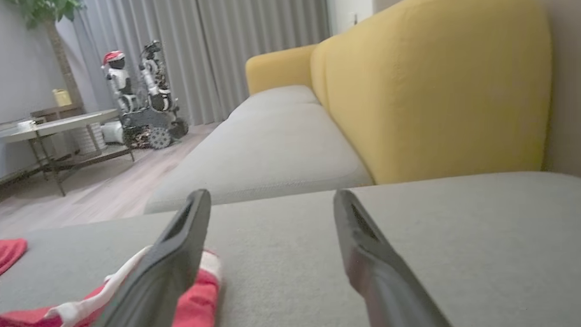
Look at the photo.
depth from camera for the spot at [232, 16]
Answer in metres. 3.55 m
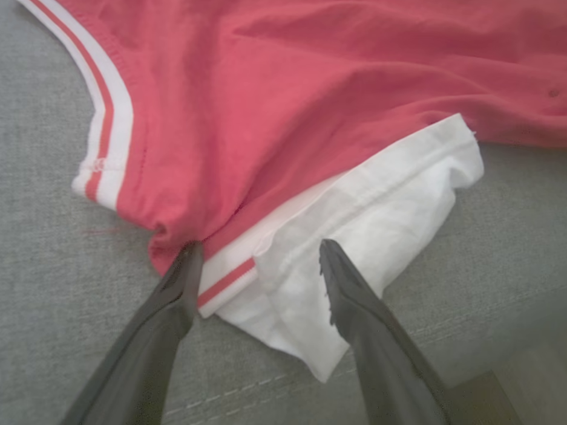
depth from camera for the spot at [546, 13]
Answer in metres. 0.22 m
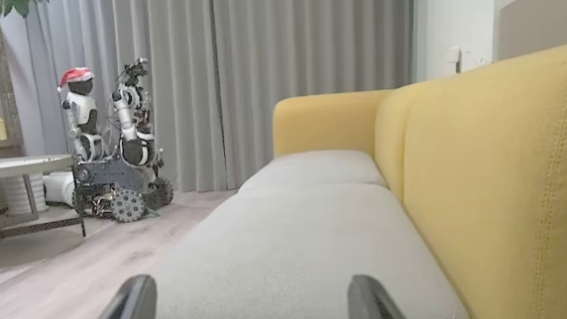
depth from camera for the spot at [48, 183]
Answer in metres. 3.53 m
